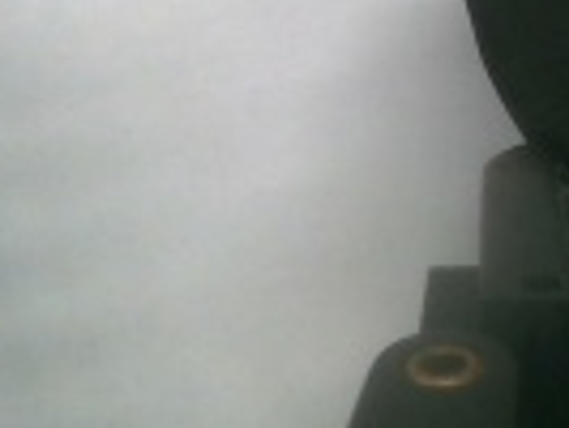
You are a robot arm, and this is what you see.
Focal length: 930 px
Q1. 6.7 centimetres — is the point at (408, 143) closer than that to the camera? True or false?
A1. False

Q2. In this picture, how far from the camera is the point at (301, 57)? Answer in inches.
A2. 7 inches

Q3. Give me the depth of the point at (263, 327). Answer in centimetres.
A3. 16 centimetres

